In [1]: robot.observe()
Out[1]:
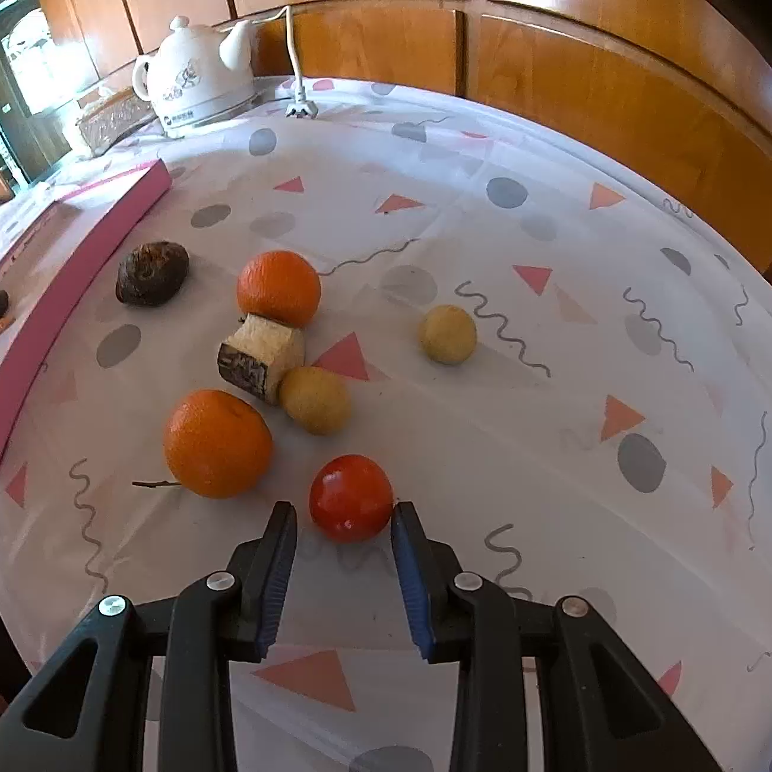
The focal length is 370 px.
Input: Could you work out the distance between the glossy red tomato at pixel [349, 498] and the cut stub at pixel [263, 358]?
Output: Close to 59 mm.
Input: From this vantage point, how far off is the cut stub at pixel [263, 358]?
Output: I'd estimate 131 mm.
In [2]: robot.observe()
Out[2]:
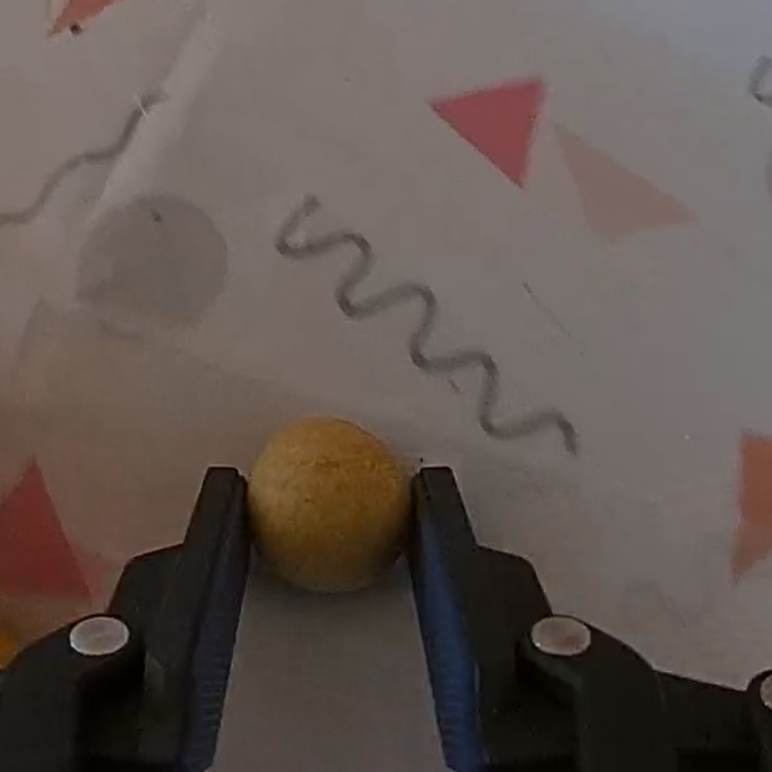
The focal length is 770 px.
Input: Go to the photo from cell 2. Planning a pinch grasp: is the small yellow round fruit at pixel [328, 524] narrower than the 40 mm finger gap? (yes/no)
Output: Yes.
